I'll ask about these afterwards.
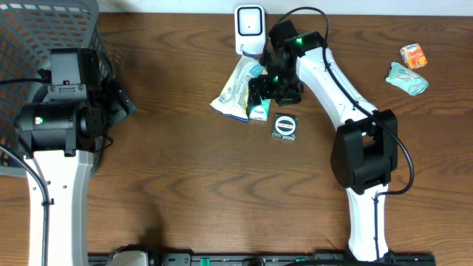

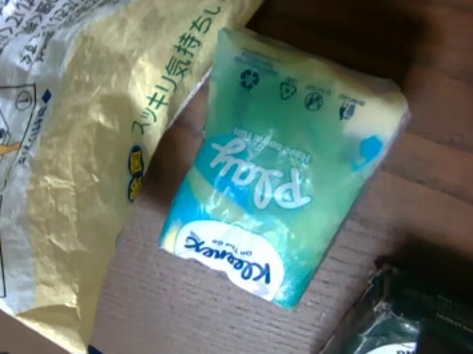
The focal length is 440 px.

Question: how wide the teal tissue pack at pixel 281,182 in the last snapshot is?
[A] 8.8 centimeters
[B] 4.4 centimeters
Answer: B

